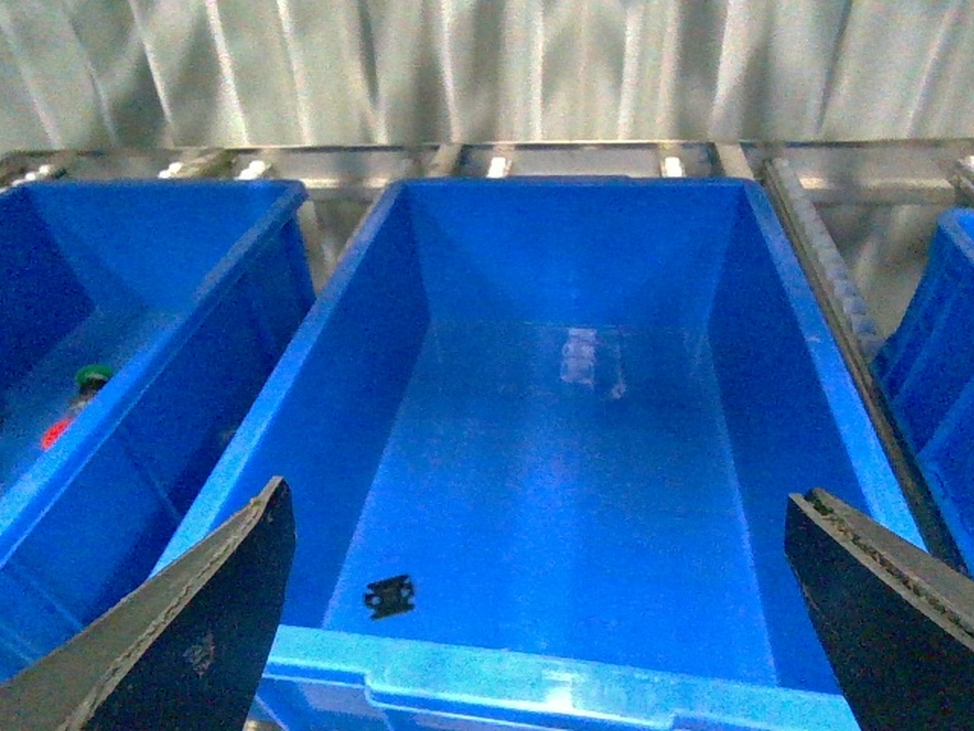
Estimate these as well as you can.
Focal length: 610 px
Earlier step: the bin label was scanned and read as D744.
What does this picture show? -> Two dark gripper fingers reach over an open blue bin that is empty apart from a small black object, with other blue bins on either side.
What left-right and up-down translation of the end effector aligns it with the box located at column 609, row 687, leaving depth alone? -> 3.8 cm right, 14.7 cm down
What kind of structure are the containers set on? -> They sit on a metal rack or frame with rails.
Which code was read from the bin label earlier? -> D744
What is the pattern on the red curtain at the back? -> The curtain is pale grey, not red.
